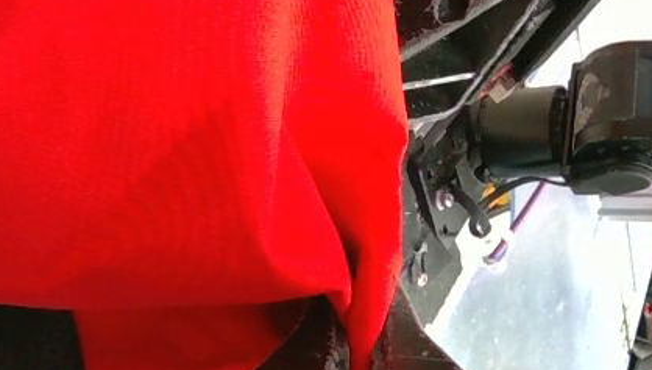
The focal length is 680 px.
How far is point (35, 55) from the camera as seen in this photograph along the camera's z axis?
10.3 cm

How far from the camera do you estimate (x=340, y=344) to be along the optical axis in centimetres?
10.2

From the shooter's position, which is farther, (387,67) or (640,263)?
(640,263)

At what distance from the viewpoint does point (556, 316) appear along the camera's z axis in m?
0.647

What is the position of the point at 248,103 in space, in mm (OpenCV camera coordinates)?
(-11, -12, 98)

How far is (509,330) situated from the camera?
54.3 centimetres

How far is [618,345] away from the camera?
2.884 ft

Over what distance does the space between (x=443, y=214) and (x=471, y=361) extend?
12.2 cm

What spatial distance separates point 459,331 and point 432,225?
0.090m

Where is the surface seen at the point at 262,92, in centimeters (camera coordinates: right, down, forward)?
(-0.9, -1.3, 9.8)

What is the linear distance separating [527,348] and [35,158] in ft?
1.773

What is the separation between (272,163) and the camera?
9.9 centimetres

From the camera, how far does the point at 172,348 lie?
0.137 meters

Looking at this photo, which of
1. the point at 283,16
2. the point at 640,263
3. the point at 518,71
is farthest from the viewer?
the point at 640,263

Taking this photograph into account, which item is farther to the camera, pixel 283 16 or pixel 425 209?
pixel 425 209

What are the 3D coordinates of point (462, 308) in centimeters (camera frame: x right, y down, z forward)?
(9.6, 8.6, 46.6)

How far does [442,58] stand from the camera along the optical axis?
0.671 feet

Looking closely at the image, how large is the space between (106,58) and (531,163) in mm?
380

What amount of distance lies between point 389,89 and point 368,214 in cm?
2.0

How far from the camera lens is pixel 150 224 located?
106 mm

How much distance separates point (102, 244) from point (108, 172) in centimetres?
1.2

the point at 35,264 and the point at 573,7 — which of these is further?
the point at 573,7

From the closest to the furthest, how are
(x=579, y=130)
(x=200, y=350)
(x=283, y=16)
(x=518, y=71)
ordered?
(x=283, y=16)
(x=200, y=350)
(x=518, y=71)
(x=579, y=130)
